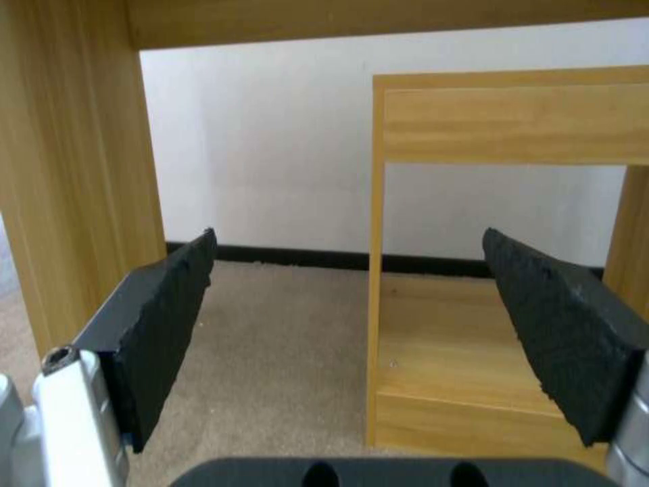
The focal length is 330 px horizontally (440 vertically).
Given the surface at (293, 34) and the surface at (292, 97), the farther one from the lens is the surface at (292, 97).
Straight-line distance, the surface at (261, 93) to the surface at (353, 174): 0.344 metres.
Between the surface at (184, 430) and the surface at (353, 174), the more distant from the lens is the surface at (353, 174).
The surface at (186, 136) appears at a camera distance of 1.111 metres.
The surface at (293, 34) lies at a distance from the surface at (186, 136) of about 0.527 metres.
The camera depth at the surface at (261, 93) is 1.019 metres.
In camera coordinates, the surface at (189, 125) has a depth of 1.101 metres.
